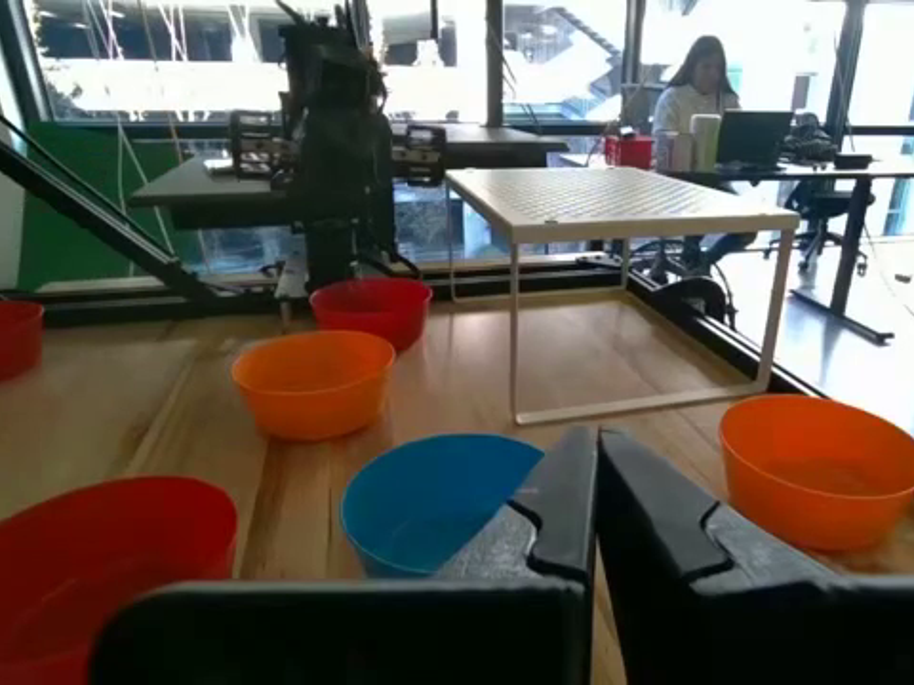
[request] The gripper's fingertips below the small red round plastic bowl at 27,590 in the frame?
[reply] no
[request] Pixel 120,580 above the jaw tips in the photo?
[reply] no
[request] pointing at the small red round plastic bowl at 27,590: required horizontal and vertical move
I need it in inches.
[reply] left 10.1 inches / down 6.2 inches
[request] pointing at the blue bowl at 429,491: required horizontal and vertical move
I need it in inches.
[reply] left 3.1 inches / down 6.1 inches
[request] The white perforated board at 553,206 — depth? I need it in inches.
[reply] about 19.3 inches
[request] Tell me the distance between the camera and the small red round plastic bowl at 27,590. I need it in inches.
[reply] about 11.8 inches
